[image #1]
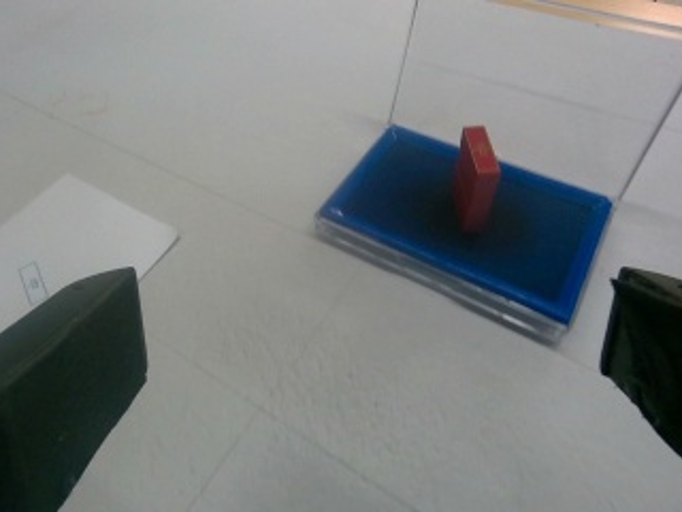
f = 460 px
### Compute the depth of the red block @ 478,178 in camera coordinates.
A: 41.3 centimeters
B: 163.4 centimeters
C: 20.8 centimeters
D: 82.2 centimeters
C

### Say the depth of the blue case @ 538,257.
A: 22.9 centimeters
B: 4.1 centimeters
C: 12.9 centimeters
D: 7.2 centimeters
A

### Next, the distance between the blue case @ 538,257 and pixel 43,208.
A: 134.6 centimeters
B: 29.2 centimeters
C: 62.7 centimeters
B

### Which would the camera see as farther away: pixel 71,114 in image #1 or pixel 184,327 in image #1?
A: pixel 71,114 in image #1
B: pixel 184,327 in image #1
A

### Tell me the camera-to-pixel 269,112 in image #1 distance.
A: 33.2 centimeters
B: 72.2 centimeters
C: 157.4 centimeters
A

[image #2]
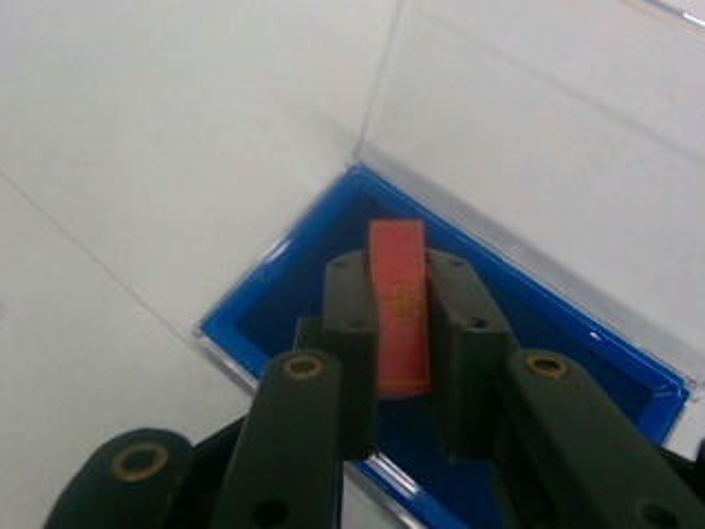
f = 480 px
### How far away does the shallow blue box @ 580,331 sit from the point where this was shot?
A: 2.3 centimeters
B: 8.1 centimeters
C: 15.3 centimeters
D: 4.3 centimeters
C

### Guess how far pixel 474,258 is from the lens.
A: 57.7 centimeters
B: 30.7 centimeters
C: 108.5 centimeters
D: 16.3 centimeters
D

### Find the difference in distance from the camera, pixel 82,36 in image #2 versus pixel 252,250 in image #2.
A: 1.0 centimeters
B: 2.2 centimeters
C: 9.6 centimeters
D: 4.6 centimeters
D

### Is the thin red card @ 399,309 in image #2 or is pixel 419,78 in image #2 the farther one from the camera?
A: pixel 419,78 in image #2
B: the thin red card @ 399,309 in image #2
A

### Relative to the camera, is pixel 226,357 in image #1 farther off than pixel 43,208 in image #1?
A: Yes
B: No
B

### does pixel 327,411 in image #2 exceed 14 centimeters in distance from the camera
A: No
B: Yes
A

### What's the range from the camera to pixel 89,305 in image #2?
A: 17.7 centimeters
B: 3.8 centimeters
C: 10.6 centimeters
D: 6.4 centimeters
A

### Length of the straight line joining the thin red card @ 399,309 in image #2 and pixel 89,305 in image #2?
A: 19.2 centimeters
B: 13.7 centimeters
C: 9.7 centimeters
B

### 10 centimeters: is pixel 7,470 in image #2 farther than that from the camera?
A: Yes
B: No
A

